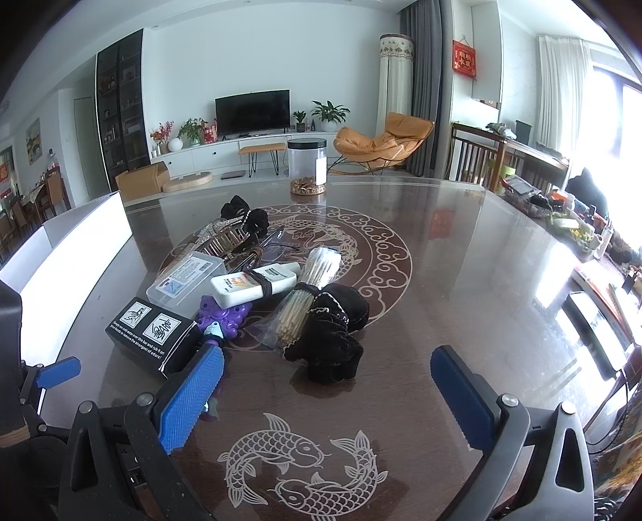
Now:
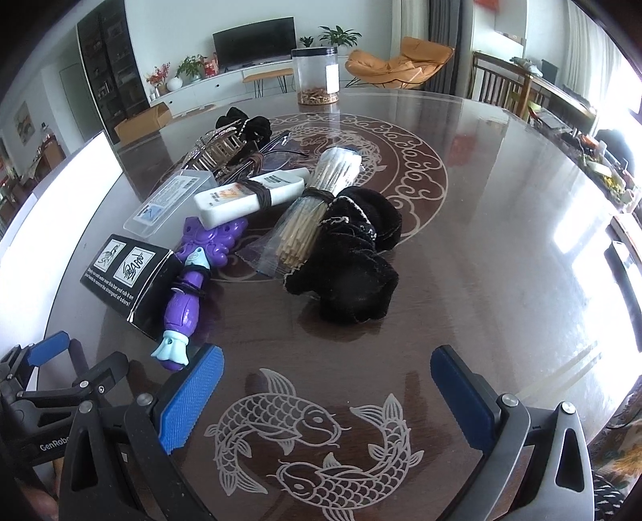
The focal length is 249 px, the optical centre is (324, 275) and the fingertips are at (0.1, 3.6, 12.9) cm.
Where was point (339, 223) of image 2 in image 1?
[322, 312]
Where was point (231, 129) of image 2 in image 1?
[238, 221]
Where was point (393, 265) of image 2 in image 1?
[361, 341]
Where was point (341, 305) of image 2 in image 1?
[323, 369]
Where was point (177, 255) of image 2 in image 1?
[199, 326]
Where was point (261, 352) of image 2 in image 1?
[264, 402]
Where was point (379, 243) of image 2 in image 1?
[351, 326]
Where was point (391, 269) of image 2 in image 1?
[358, 344]
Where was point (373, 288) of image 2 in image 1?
[345, 357]
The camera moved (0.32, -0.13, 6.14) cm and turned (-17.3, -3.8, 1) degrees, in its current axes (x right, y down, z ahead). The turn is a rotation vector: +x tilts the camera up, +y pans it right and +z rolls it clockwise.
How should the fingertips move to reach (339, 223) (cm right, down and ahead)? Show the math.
Same point in image 1: (322, 312)
Lens distortion: too large to triangulate
Depth ≈ 14.3 cm
Right of the camera = (x - centre x) × depth / focal length = (339 - 324) × 14.3 / 249 = 0.9 cm
Down from the camera = (y - centre y) × depth / focal length = (223 - 275) × 14.3 / 249 = -3.0 cm
Offset = (right, down, depth) - fingertips = (0.9, -3.0, 14.3) - (0.1, 3.6, 12.9) = (0.8, -6.6, 1.4) cm
Would the fingertips close on that exact spot? no
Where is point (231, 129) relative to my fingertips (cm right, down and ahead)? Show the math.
Same point in image 1: (238, 221)
Lens distortion: too large to triangulate
Depth ≈ 22.7 cm
Right of the camera ≈ -10.4 cm
Down from the camera ≈ -16.3 cm
Offset = (right, down, depth) - fingertips = (-10.4, -16.3, 22.7) - (0.1, 3.6, 12.9) = (-10.5, -19.9, 9.8) cm
Would the fingertips close on that exact spot? no
